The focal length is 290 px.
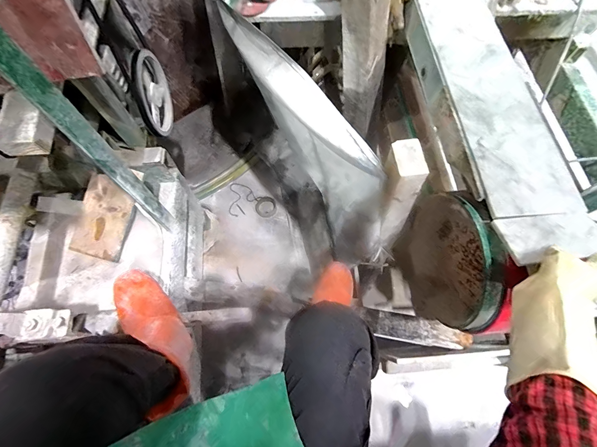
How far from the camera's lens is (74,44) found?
486mm

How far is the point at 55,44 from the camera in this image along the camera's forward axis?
1.568ft

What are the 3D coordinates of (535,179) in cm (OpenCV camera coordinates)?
(38.1, -7.0, 46.9)

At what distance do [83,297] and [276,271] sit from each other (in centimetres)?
63.6

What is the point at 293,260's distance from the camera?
1182 mm

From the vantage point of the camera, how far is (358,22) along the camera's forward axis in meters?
0.67

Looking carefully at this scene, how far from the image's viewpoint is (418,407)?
3.253 ft

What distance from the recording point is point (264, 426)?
13.86 inches

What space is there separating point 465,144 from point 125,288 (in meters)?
0.70

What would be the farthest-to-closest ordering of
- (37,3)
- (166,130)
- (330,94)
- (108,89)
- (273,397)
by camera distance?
(330,94), (166,130), (108,89), (37,3), (273,397)

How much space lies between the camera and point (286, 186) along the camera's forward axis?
1.32m

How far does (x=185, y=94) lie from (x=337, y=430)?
4.580 feet

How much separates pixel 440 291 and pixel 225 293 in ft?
1.86

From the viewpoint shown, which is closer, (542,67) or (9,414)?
(9,414)

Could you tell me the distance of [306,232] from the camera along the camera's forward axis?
1205 millimetres

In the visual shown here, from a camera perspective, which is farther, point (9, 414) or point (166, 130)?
point (166, 130)

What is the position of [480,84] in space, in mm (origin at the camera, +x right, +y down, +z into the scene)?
(339, -259, 545)

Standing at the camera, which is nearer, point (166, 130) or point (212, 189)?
point (166, 130)

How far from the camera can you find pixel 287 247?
121.3cm

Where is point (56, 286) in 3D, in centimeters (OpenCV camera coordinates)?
(-60.5, 15.7, 72.9)

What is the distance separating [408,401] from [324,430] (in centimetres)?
86.5

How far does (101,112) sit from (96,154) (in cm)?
23.9

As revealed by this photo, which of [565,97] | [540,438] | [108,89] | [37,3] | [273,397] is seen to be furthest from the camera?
[565,97]
